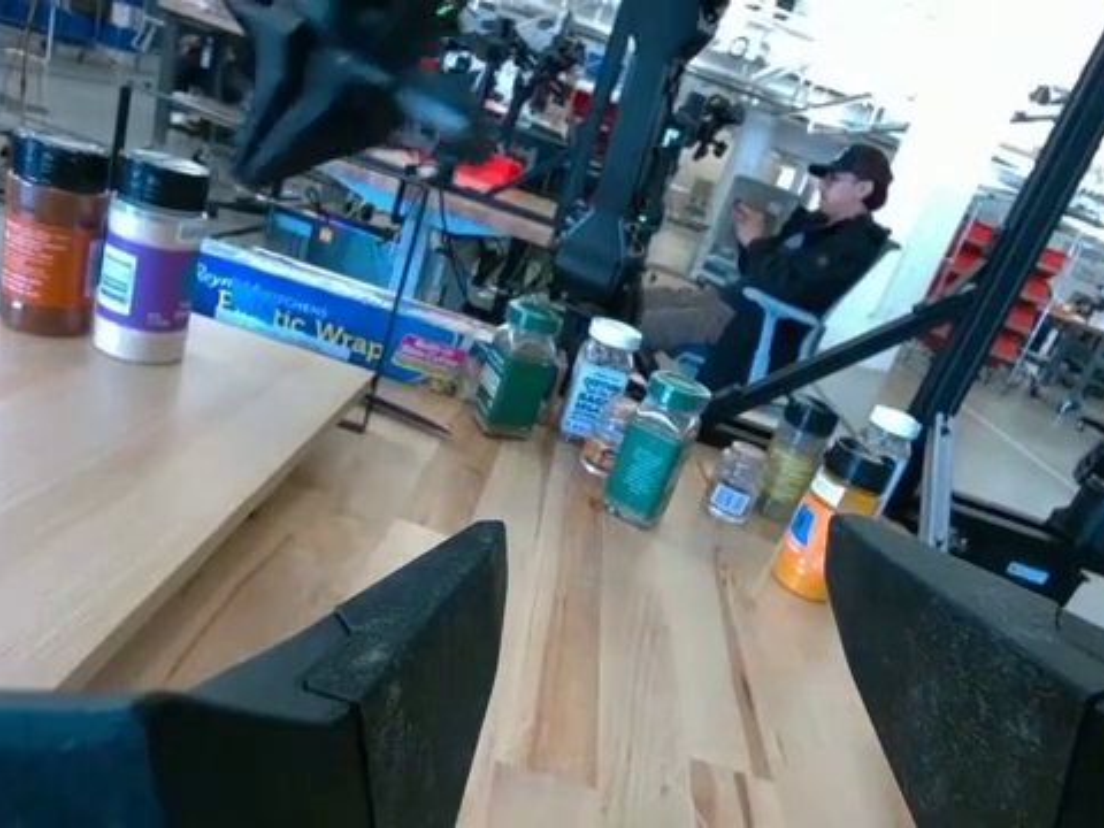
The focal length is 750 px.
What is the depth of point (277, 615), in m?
0.34
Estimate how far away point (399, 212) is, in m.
2.10
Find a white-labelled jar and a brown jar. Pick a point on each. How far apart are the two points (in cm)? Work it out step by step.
White-labelled jar: at (143, 224), depth ≈ 38.9 cm
Brown jar: at (54, 203), depth ≈ 38.5 cm
Gap in the image plane ≈ 4.6 cm
Depth gap = 38.9 − 38.5 = 0.4 cm
Total distance = √(gap in the image plane² + depth gap²) = √(4.6² + 0.4²) = 4.6 cm
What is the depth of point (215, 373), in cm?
44.0
